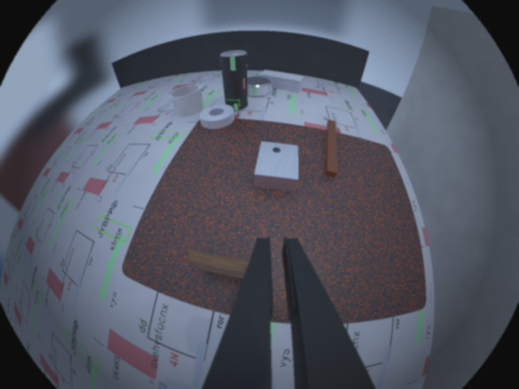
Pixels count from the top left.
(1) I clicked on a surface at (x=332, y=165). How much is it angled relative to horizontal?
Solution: 1°
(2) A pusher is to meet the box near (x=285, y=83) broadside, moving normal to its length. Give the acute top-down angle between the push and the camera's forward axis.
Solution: 21°
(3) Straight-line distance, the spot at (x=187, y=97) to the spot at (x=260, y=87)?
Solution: 180 mm
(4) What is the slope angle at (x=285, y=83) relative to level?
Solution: 90°
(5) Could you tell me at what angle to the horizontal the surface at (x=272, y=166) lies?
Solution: 0°
